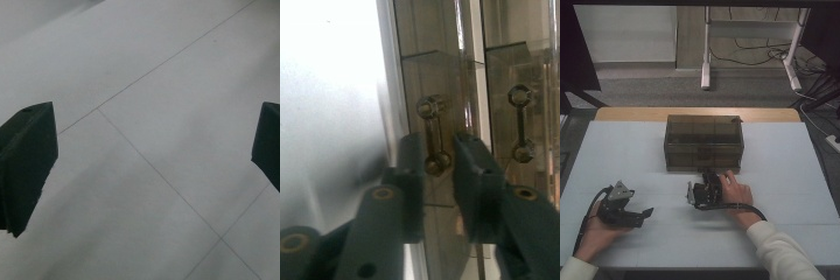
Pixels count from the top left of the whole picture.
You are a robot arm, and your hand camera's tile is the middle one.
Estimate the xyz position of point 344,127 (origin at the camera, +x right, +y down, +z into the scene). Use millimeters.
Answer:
(-26, -4, 87)

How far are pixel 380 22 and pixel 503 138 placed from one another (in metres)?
0.065

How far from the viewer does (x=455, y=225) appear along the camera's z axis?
0.101 m

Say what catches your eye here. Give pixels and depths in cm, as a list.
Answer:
- small metal drawer handle (432,119): 9.4 cm

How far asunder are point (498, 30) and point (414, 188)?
0.230ft

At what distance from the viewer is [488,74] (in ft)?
0.334

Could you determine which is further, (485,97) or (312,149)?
(485,97)

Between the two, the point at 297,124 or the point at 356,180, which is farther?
the point at 356,180

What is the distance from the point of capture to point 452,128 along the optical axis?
9.8 centimetres

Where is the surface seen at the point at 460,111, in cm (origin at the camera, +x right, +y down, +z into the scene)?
(1.5, -1.1, 9.8)

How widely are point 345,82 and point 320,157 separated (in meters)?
0.028

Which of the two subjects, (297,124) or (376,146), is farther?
(376,146)

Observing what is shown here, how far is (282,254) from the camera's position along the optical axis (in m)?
0.049

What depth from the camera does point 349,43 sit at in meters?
0.090

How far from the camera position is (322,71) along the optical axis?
79mm

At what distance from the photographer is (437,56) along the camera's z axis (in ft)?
0.313

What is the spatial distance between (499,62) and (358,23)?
0.057m

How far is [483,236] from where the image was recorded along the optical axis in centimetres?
7.5
